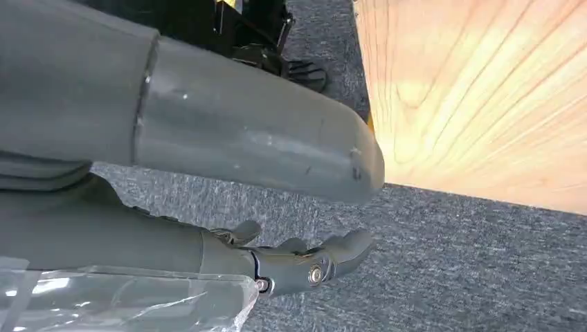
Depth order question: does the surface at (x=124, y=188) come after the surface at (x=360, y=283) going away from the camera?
Yes.
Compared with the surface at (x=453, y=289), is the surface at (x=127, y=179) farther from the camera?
Yes.
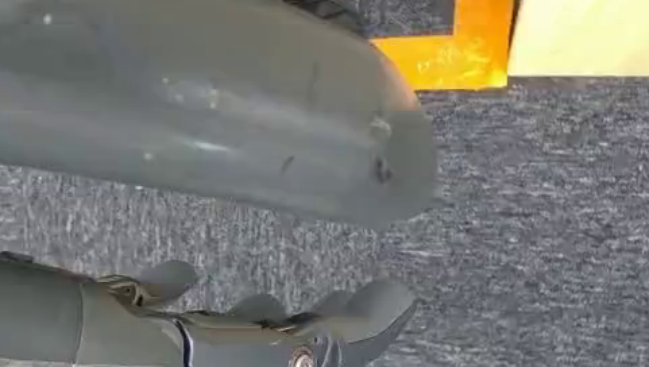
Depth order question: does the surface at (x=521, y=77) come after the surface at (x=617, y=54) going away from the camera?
Yes.
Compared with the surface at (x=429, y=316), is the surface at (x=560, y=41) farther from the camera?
No.
